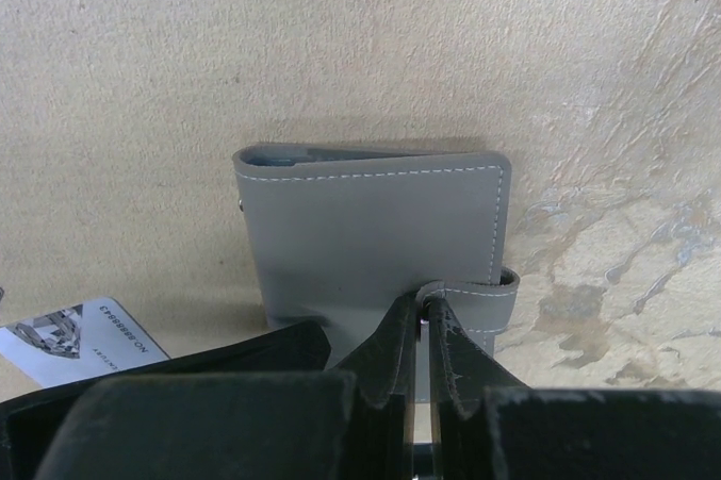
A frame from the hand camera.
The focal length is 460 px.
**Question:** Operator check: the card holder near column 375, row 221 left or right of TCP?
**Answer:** From what I can see, left.

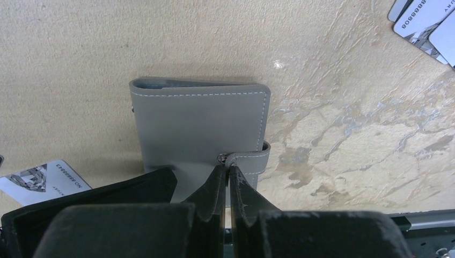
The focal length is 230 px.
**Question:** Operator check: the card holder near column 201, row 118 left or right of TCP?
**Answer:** From what I can see, left.

